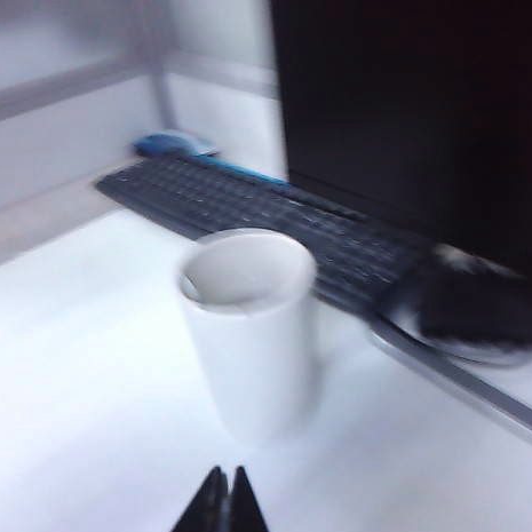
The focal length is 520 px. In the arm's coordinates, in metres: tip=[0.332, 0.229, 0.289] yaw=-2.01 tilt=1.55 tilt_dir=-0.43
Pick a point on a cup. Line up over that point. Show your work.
Cup: at (254, 332)
Going straight down, the gripper lands: below the image
Error right in the image: about -0.015 m
Error up in the image: about 0.160 m
Image right, in the arm's axes = (cos(yaw), sin(yaw)) = (cos(-2.01), sin(-2.01)) = (-0.425, -0.905)
Image up, in the arm's axes = (-sin(yaw), cos(yaw)) = (0.905, -0.425)
Move = error right * image right + error up * image up = -0.015 * (-0.425, -0.905) + 0.160 * (0.905, -0.425) = (0.151, -0.054) m
Target = tip + move = (0.332, 0.229) + (0.151, -0.054) = (0.483, 0.175) m
Distance to move = sqrt(0.151^2 + (-0.054)^2) = 0.160 m
Already lined up (within 0.02 m)? 0.160 >= 0.02, so no
